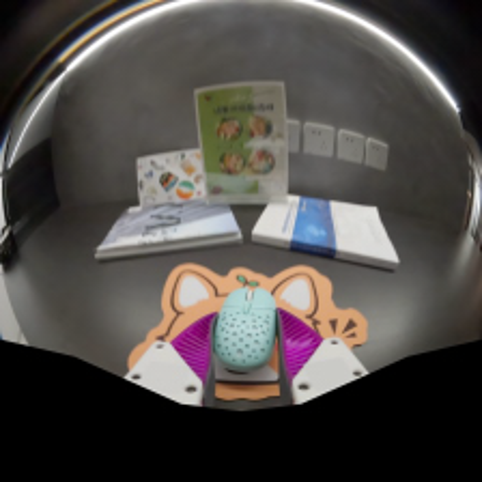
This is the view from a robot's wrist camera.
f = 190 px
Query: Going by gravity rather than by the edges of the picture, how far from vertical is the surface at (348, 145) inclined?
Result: 0°
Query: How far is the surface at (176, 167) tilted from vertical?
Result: 16°
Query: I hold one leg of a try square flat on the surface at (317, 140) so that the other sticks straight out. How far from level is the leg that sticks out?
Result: 1°
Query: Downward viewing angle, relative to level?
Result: 33°
